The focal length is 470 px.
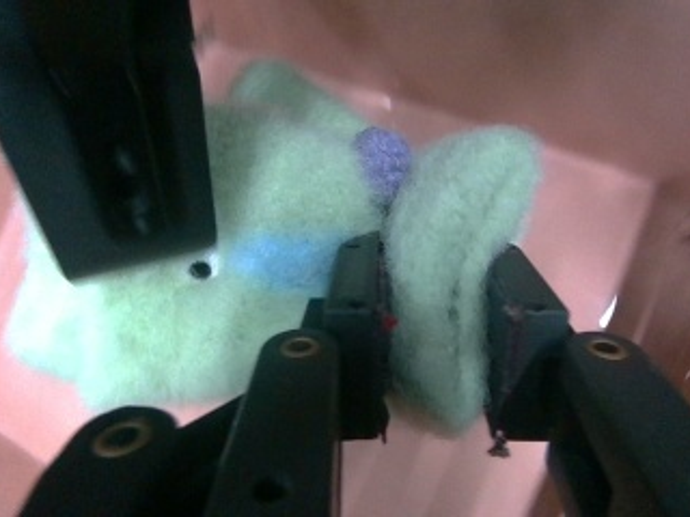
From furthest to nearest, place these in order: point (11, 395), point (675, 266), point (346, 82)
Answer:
point (11, 395)
point (346, 82)
point (675, 266)

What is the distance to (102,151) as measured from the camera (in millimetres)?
65

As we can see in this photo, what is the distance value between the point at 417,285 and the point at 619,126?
0.078 meters

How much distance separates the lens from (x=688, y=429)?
0.051m

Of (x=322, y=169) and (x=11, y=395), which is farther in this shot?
(x=11, y=395)

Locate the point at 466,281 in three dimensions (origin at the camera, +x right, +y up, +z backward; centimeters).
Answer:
(2.3, -0.4, -8.6)

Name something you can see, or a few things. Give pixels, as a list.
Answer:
- fluffy pale-green glove (281, 216)

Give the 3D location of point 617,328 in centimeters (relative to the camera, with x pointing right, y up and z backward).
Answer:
(7.8, -2.0, -12.8)

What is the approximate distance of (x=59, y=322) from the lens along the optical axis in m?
0.104

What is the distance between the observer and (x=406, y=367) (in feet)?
0.278

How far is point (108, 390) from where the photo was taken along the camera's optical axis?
0.100m

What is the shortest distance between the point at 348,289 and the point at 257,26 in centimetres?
12.5

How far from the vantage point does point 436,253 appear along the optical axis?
0.086 metres

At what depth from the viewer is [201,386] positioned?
98mm

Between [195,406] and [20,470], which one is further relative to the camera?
[20,470]

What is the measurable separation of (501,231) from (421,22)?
0.063m

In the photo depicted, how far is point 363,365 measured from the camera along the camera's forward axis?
0.074 m
